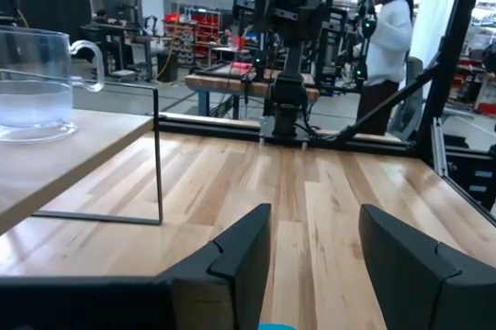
- would 20 centimetres of forward travel leave the gripper short of the mug
Return JSON.
- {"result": false}
- Left/right offset of the mug with respect to the end effector, in centimeters? Return JSON. Positive means right.
- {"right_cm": -22.1}
